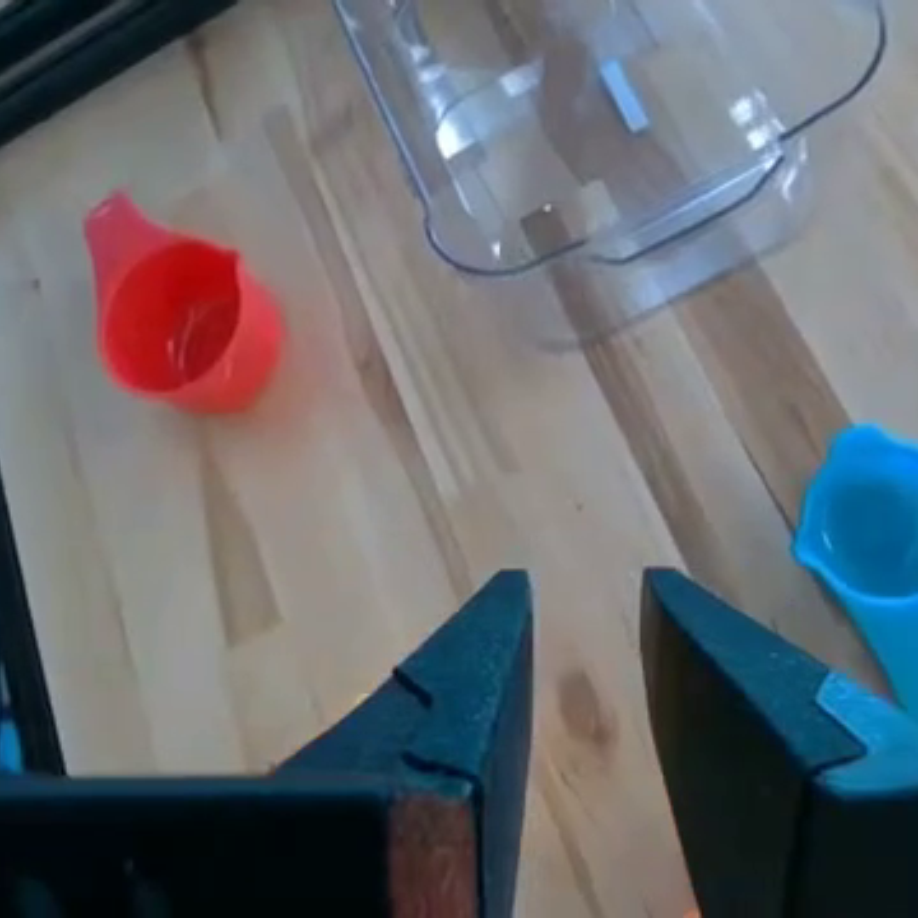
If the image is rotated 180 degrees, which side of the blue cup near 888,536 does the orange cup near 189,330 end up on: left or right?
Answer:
right
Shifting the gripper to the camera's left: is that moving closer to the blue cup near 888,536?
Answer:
no
